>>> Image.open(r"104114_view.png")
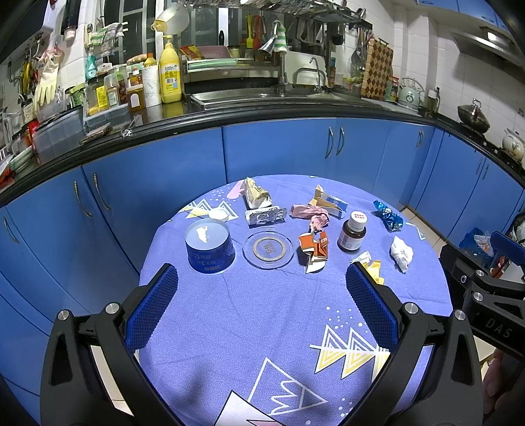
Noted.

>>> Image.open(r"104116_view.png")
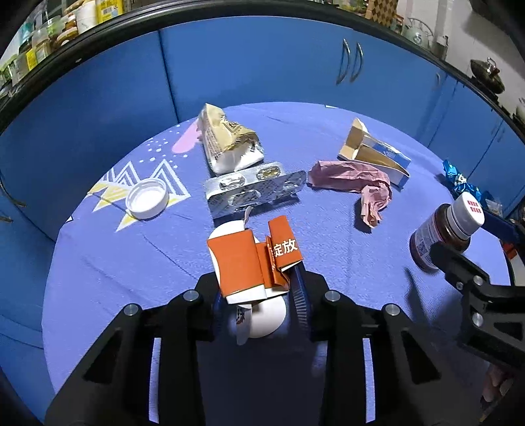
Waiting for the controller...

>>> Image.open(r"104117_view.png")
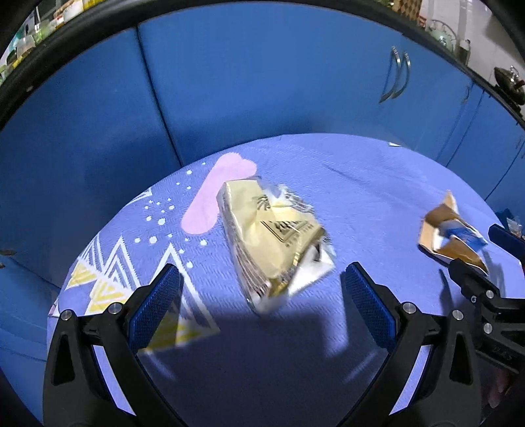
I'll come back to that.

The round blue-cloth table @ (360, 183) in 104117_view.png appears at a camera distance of one hundred sixty-two millimetres.
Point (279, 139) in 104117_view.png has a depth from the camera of one hundred ninety-six millimetres.
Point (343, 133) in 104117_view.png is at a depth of two hundred ninety-five millimetres.
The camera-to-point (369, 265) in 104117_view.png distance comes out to one hundred twenty millimetres.
